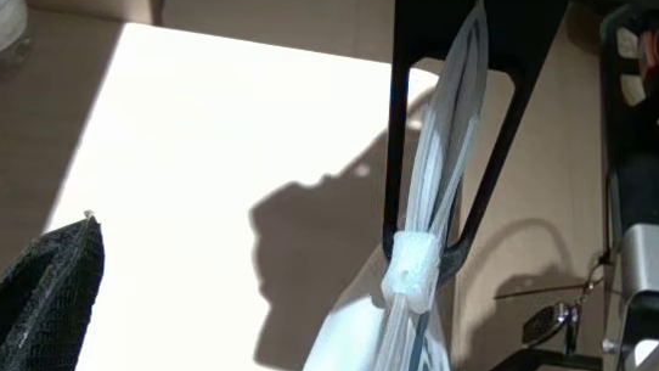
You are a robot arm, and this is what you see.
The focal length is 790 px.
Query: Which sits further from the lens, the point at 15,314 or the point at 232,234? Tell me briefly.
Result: The point at 232,234.
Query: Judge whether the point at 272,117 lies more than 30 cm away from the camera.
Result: yes
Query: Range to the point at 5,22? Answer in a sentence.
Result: The point at 5,22 sits about 42.7 cm away.
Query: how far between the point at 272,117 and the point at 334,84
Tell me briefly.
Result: About 4.4 cm, straight-line.
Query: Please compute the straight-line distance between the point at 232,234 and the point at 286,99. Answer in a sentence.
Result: It's about 9.5 cm.
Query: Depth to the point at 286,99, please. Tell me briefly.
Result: 45.8 cm from the camera.
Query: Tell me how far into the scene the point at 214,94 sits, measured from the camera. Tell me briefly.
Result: Somewhere near 45.5 cm.
